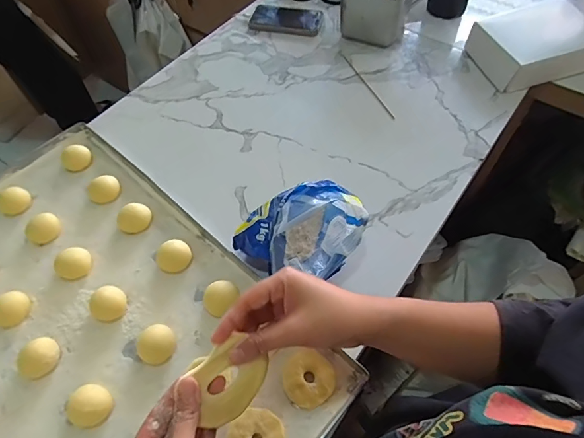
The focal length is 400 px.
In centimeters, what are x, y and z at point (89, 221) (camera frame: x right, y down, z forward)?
(-30.2, 0.4, 58.9)

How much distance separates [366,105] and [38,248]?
1.858 feet

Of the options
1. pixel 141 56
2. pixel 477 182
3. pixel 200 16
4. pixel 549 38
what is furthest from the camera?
pixel 141 56

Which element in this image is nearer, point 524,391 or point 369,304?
point 524,391

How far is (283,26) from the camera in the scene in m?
0.835

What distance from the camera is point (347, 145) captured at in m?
0.653

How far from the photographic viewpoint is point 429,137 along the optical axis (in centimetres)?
66.5

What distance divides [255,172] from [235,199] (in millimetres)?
57

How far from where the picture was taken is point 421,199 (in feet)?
1.959

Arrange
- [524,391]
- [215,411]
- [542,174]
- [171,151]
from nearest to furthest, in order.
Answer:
[524,391] < [215,411] < [171,151] < [542,174]

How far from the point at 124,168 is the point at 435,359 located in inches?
20.86

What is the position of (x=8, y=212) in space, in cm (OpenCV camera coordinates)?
(-42.8, -1.0, 59.6)

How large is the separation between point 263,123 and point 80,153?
0.991ft

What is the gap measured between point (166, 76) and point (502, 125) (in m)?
0.616

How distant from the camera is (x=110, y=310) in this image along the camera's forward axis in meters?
0.506

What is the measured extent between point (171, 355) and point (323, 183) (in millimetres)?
277

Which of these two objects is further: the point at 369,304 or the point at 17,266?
the point at 17,266

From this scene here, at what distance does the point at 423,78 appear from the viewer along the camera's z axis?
737 millimetres

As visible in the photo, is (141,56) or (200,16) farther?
(141,56)

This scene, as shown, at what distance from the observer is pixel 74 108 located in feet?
4.827

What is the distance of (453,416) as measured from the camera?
275 mm

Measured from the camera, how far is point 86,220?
589mm

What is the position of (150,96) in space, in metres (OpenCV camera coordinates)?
(-0.261, -0.227, 0.734)
